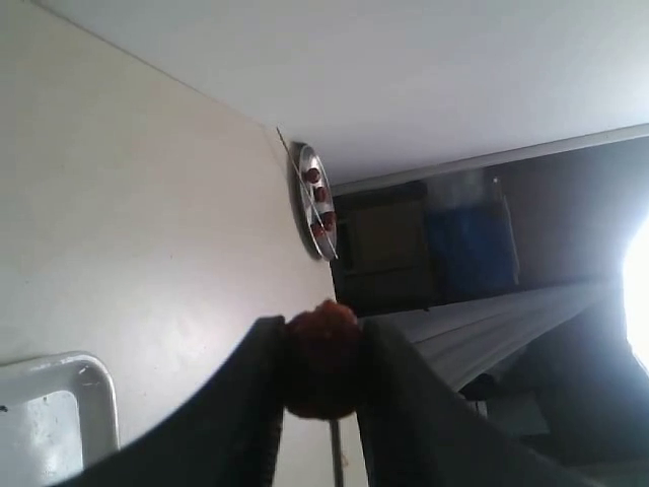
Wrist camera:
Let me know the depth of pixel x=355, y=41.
0.47 m

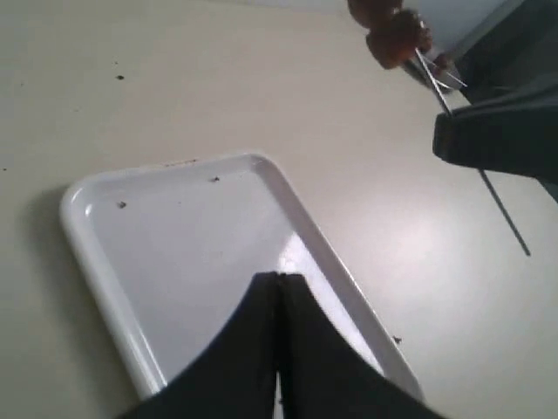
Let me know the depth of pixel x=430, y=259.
0.46 m

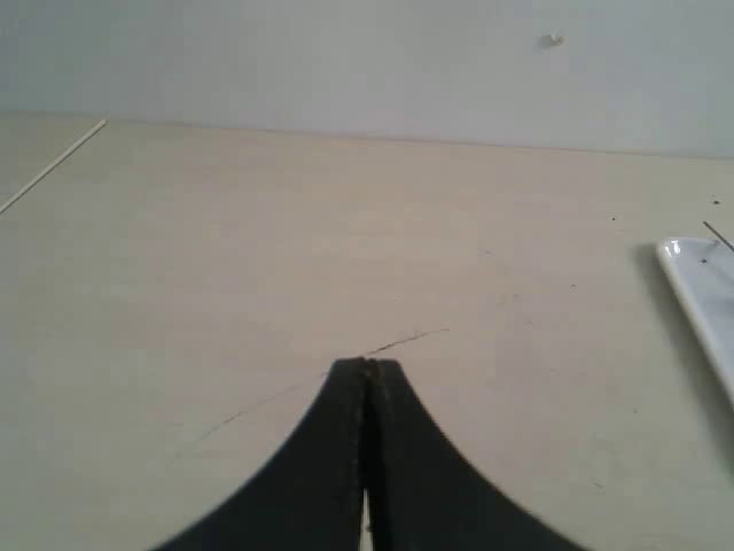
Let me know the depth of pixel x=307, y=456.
0.08 m

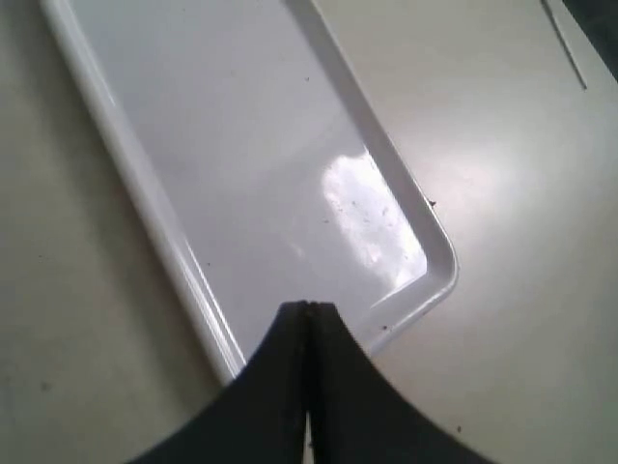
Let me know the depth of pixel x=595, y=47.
0.77 m

